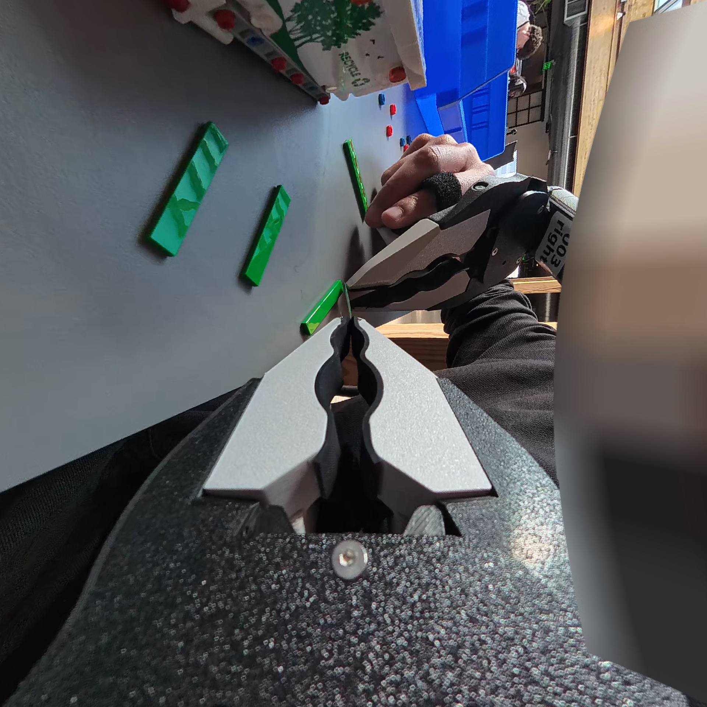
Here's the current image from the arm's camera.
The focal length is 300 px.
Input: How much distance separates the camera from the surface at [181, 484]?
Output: 6.5 centimeters or so.
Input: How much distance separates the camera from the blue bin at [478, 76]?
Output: 31.0 centimeters or so.
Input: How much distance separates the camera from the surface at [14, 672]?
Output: 12.9 centimeters or so.
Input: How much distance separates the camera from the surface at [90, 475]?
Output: 18.8 centimeters or so.
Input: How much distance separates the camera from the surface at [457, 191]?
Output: 18.6 centimeters or so.
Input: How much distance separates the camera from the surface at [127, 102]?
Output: 7.7 centimeters or so.
